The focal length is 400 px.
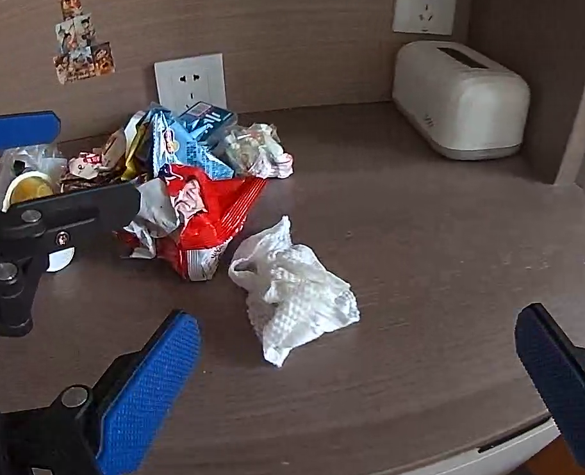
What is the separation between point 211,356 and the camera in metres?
0.232

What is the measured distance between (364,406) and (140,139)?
25.8 centimetres

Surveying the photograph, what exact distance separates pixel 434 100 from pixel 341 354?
28.6 centimetres

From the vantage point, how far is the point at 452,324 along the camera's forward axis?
0.779 feet

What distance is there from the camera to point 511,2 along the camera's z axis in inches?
13.43

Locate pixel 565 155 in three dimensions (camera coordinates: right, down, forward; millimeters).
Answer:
(274, -81, 323)

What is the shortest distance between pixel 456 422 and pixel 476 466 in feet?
0.768

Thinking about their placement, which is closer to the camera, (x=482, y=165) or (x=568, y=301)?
(x=568, y=301)

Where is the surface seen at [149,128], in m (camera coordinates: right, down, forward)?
(-0.119, -0.085, 0.298)

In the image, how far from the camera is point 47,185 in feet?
1.049

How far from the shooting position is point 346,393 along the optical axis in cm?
20.8

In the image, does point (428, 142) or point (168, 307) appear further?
point (428, 142)

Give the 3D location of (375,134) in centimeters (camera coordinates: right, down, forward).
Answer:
(9.4, -11.9, 43.9)

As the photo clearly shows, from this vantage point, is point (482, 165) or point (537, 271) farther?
point (482, 165)

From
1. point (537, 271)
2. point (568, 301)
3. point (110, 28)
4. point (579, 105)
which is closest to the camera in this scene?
point (568, 301)

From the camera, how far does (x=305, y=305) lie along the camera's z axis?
0.722 feet

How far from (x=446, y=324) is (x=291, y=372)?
0.103 meters

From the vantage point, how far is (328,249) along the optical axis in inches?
11.76

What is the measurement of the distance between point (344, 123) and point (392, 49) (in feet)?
0.407

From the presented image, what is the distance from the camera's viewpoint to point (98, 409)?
72mm

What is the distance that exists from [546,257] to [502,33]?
0.285 meters

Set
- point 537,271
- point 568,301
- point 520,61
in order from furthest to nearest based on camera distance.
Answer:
point 520,61, point 537,271, point 568,301

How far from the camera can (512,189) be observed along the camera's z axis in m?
0.347
